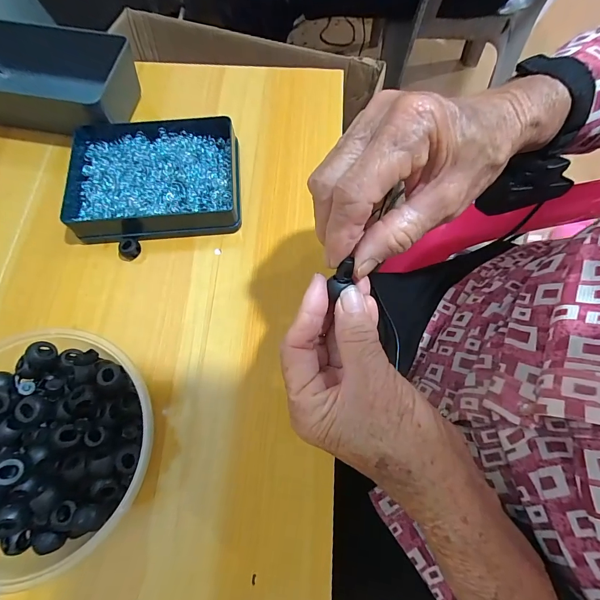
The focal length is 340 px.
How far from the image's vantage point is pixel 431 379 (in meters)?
0.307

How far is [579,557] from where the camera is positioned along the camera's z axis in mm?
182

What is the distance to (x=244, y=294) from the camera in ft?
0.972

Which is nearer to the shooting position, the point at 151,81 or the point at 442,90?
the point at 151,81

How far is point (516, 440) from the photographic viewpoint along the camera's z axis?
8.59 inches

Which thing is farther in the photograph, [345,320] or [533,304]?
[533,304]

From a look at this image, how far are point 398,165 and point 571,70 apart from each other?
161 millimetres

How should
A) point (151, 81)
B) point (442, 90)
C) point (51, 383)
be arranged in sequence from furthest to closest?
point (442, 90), point (151, 81), point (51, 383)

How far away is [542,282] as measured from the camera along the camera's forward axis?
0.795 ft

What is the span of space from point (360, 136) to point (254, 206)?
0.572 feet

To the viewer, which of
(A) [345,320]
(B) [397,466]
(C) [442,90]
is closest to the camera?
(B) [397,466]

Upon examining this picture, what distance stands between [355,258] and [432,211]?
0.046 meters

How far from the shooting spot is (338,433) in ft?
0.572

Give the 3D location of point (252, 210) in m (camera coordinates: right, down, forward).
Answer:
(-0.045, -0.086, 0.327)

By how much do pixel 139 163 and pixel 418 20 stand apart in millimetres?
655

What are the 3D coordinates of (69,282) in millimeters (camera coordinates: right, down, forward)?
(-201, -16, 298)

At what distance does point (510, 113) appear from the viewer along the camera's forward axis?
0.616 feet

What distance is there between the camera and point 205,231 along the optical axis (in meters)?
0.312

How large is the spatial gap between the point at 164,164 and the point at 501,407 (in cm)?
34.3

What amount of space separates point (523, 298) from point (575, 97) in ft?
0.430

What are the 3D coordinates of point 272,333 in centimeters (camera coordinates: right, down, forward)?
(-2.3, 2.8, 28.5)

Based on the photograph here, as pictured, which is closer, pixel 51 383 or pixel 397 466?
pixel 397 466

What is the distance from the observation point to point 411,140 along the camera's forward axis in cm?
15.4
